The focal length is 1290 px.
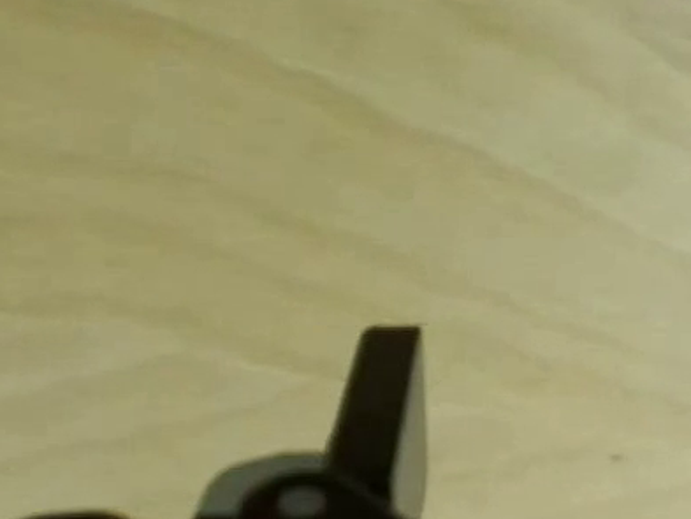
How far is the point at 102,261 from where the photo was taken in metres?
0.23

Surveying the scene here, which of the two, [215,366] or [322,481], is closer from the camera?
[322,481]

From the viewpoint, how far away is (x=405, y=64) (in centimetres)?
24.3

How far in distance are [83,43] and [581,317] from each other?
0.367ft

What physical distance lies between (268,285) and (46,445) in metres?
0.05

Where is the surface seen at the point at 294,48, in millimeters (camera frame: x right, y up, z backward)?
(-9, 38, -237)

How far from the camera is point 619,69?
0.838 feet

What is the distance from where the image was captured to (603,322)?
0.875 feet

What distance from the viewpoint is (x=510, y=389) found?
0.26 metres

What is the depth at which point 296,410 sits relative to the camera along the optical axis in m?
0.25

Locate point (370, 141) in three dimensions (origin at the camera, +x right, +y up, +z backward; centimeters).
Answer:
(0.5, 2.2, -24.4)

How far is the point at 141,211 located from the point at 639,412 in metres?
0.11

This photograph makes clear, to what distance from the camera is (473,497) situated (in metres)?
0.27

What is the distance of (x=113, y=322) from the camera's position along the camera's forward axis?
23.8 centimetres

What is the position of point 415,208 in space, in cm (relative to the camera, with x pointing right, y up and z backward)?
(1.4, 1.0, -25.0)

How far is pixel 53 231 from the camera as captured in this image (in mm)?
232

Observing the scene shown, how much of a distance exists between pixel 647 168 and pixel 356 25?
0.07 metres

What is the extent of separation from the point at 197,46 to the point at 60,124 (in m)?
0.03

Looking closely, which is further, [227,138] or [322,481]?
[227,138]

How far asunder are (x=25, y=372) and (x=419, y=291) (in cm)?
7.3
